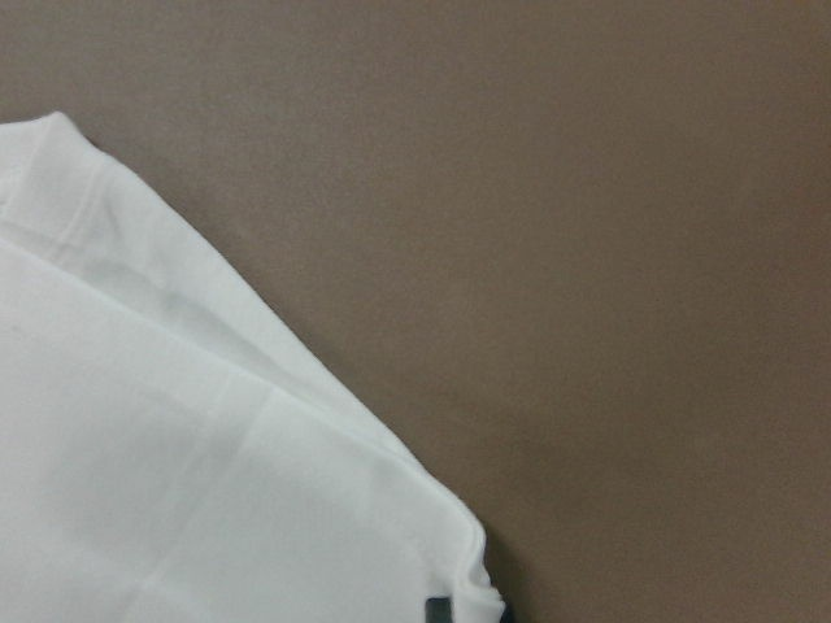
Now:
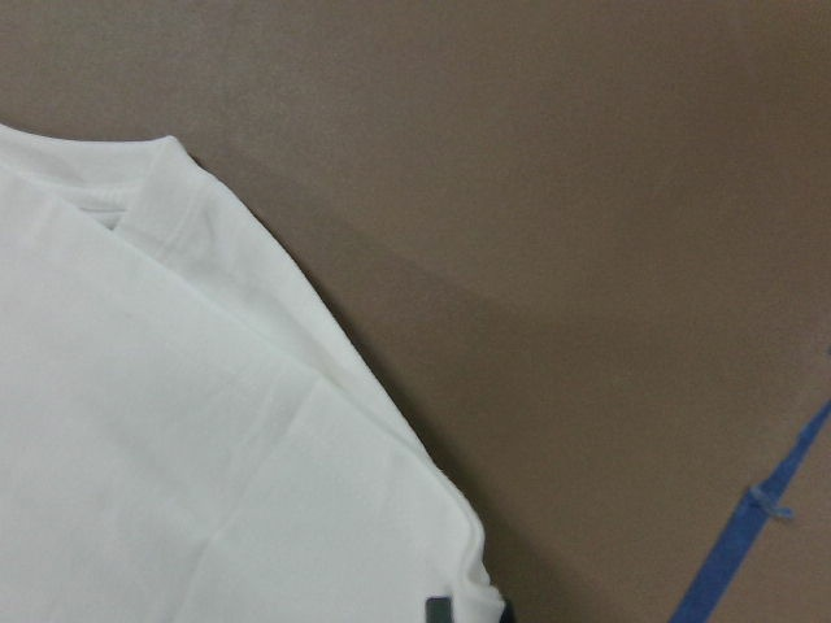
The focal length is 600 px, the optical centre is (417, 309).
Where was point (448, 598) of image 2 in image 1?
moved
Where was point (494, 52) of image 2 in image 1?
[520, 31]
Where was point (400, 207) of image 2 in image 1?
[408, 212]
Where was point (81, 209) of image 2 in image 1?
out of view
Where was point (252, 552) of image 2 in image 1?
out of view
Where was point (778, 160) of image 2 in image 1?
out of view
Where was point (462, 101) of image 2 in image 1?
[483, 88]
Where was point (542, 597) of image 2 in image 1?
out of view
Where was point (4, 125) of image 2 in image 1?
out of view
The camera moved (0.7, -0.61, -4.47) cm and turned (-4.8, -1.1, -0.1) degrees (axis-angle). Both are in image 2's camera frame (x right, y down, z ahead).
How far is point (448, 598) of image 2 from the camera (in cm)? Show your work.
Same point in image 1: it moved, so can't triangulate
Depth by eye ≈ 16.0 cm
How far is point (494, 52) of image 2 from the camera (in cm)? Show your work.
Same point in image 1: (520, 31)
Lens distortion: small
With the camera's turn undone = (520, 31) rotated by (4.8, 1.1, 0.1) degrees = (537, -34)
Shift in y = -34 - 52 = -86 px
Pixels from centre = -34 - 309 = -343 px
Depth = (focal length · move down - pixels from centre · move ahead) / shift = (600 · (-0.61) - (-343) · (-4.47)) / (-86) = (-366 - 1533.21) / (-86) = -1899.21 / (-86) = 22.1 cm
